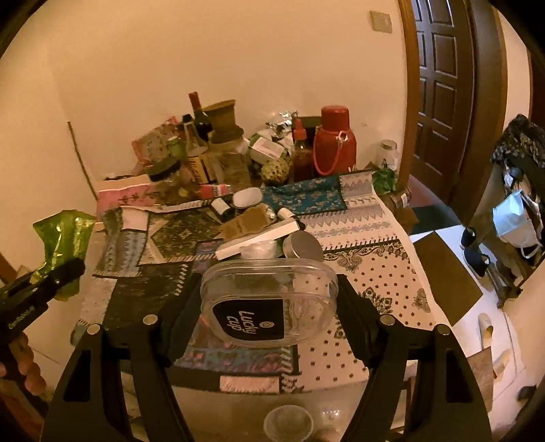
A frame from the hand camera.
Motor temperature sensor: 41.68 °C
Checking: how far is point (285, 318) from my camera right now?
That's 10.4 centimeters.
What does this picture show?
A gripper holds a clear container with a black label in front of a cluttered table covered with a patterned cloth, in a room with a dark wooden door.
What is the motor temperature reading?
The motor temperature reads 41.68 °C.
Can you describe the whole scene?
A table with a patterned cloth stands against a pale wall, with bottles, jars, a red container with a handle and other items crowded towards the back. In front of it, a dark gripper holds a clear container with a black label. A dark wooden door is on the right, and a hand and a green packet are at the left.
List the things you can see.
A gripper, a clear container with a black label, a table with a patterned cloth, bottles, jars, a red container, a green packet, a hand and a wooden door.
